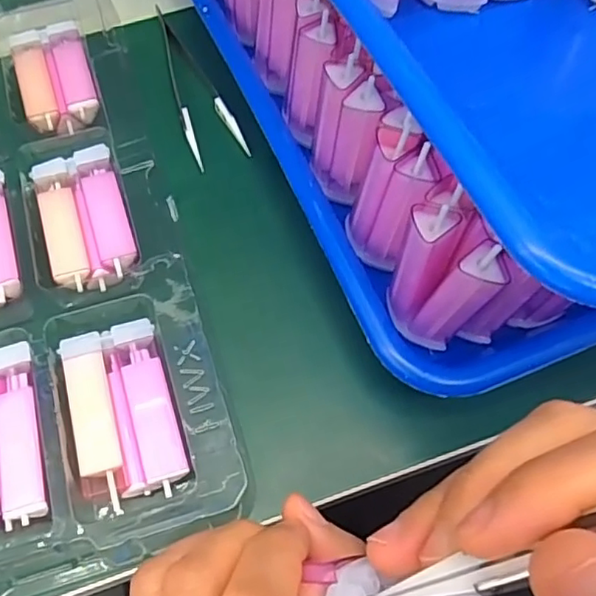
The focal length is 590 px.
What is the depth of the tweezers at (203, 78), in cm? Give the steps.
Edges: (156, 5), (252, 156)
Actual span parallel to the image plane ≈ 10.0 cm
Apparent span = √((252 - 156)² + (156 - 5)²) = 179 px
Depth = focal length · actual span / apparent span = 590 · 10.0 / 179 = 33.0 cm
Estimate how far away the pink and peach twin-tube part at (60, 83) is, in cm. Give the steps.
Edges: (43, 28), (70, 132)
Actual span parallel to the image plane ≈ 6.0 cm
Apparent span = √((70 - 43)² + (132 - 28)²) = 107 px
Depth = focal length · actual span / apparent span = 590 · 6.0 / 107 = 33.1 cm
